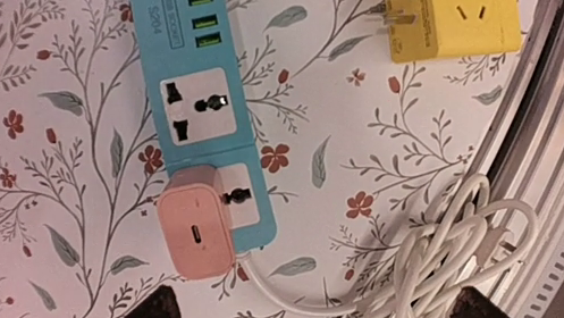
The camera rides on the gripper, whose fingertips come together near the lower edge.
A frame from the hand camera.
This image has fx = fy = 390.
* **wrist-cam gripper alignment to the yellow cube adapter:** right 6.7 cm and up 6.0 cm
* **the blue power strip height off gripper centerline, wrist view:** up 1.5 cm
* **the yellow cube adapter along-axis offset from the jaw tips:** 12.7 cm
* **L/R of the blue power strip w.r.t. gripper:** left
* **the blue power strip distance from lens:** 18.7 cm
